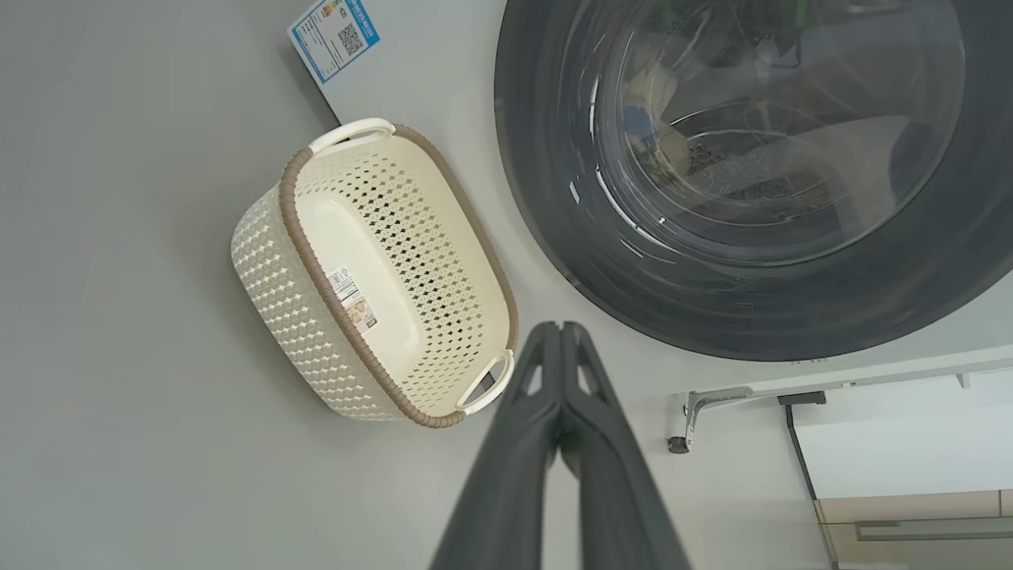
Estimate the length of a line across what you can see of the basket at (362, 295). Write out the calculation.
Actual span ≈ 24.4 cm
Opposite edges: (281, 344), (479, 225)
Apparent span = sqrt((479 - 281)^2 + (344 - 225)^2) = 231 px
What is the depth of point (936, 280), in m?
0.41
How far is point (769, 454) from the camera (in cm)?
256.1
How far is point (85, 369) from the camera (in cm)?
34.7
